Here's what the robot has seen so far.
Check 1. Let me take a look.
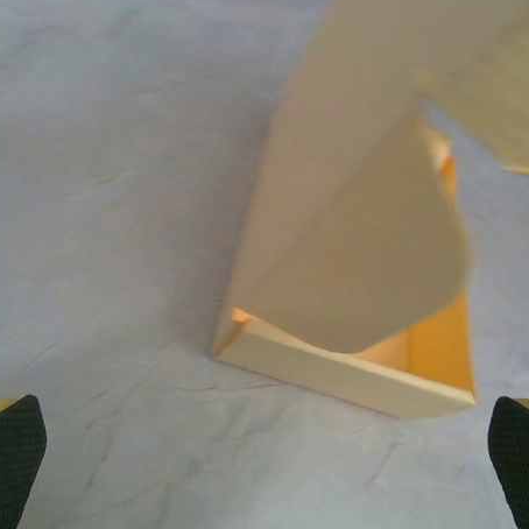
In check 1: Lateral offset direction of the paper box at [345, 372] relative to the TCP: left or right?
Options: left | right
right
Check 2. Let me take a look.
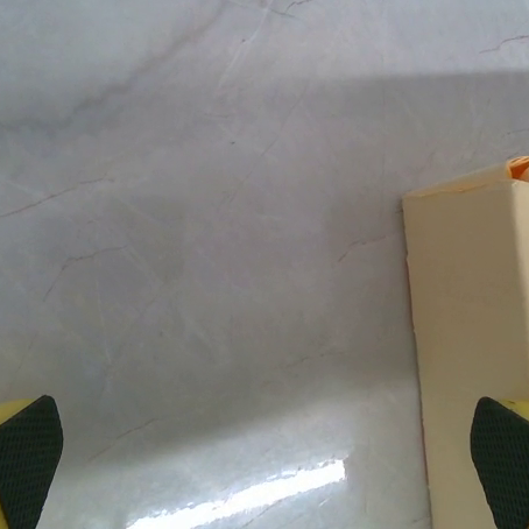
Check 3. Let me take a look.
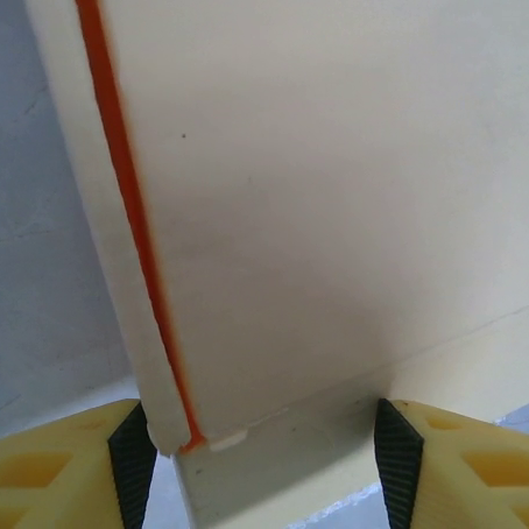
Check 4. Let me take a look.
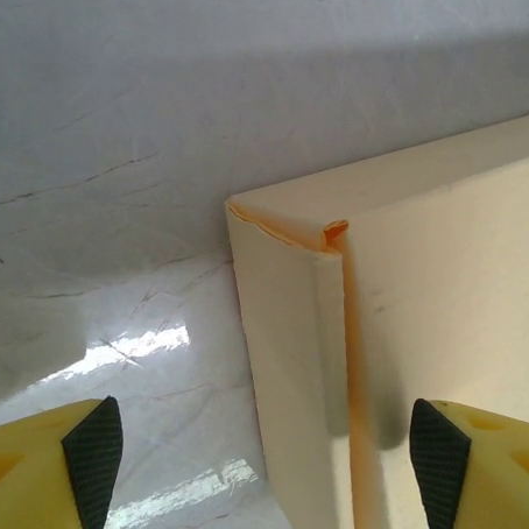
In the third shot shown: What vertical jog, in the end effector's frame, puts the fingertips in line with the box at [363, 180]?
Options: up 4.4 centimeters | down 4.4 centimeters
up 4.4 centimeters
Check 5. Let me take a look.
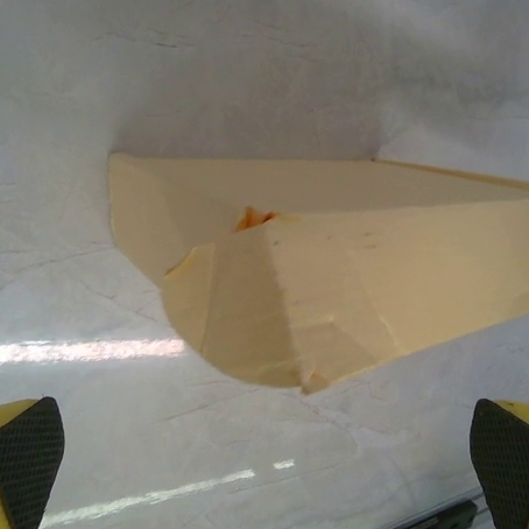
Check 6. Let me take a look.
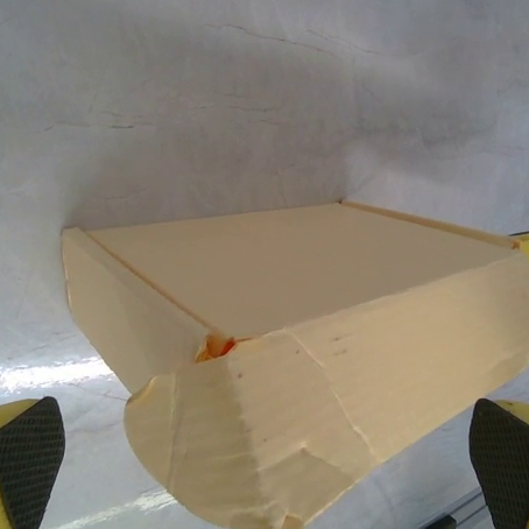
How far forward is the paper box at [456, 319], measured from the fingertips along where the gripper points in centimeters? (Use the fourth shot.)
1.4 centimeters
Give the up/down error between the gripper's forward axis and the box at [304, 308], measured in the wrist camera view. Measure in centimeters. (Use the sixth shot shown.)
Up 0.8 centimeters
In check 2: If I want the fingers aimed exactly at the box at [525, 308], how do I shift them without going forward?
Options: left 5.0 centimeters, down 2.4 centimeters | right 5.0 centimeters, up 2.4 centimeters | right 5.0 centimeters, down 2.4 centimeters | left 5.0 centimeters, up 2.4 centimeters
right 5.0 centimeters, up 2.4 centimeters
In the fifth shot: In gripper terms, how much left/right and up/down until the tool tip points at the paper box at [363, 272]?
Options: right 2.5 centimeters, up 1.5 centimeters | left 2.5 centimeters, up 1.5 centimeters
right 2.5 centimeters, up 1.5 centimeters
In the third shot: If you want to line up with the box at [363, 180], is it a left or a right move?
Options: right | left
right
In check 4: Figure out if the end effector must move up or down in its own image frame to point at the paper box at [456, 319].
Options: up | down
up
